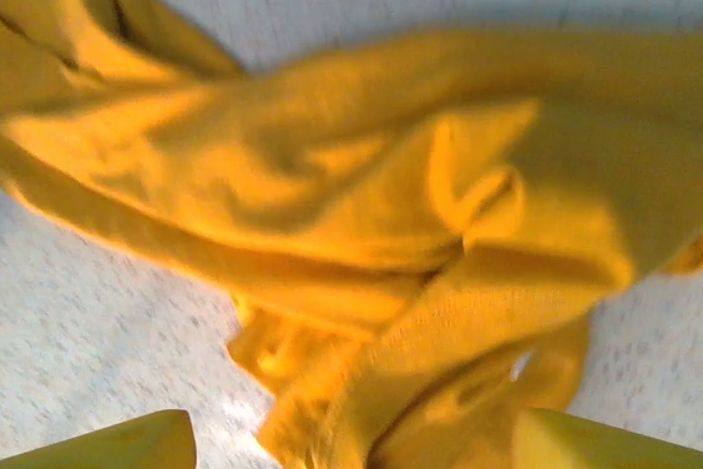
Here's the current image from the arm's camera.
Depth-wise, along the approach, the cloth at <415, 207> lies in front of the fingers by 9.5 cm.
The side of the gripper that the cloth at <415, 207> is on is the right.
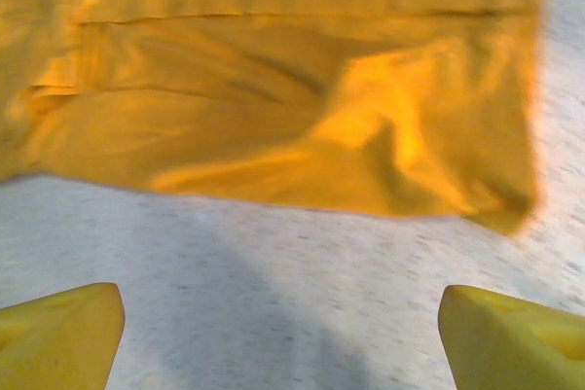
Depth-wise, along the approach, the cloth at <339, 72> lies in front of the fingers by 18.0 cm.
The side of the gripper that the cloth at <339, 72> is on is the right.
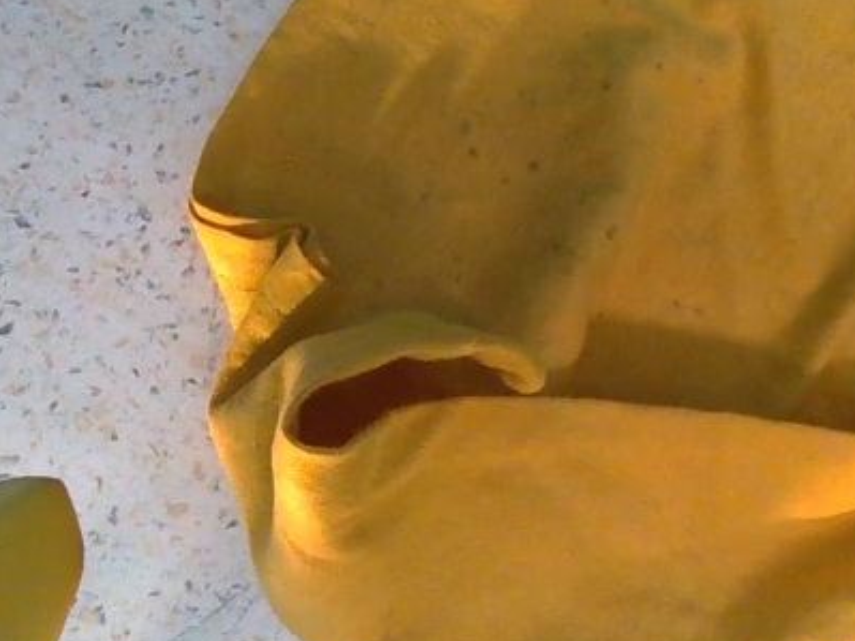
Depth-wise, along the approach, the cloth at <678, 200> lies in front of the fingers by 14.2 cm.
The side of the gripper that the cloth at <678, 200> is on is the right.
